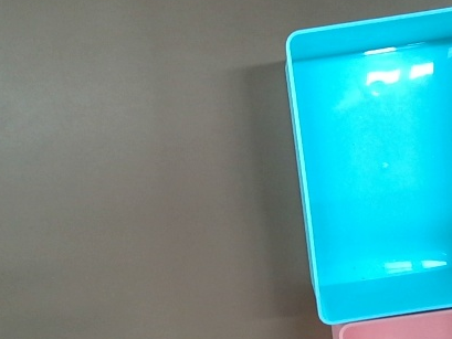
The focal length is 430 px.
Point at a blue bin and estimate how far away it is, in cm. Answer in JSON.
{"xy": [407, 103], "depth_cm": 54.3}
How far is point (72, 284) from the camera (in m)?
0.58
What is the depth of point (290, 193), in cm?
56.2
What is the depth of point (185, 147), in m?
0.55
